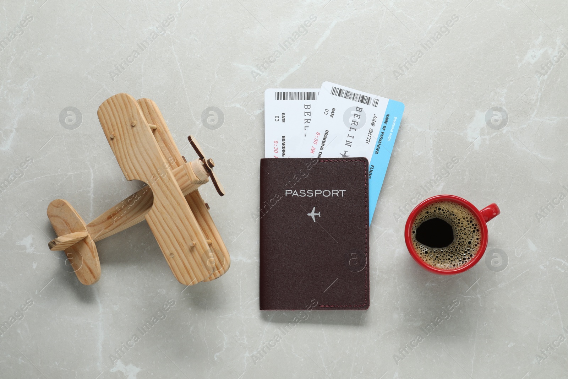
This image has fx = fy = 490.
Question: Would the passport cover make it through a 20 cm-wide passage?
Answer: Yes.

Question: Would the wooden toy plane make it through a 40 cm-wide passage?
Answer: Yes.

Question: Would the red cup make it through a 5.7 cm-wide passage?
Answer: No.

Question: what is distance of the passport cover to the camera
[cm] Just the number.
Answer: 47.3

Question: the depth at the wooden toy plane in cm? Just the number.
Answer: 43.8

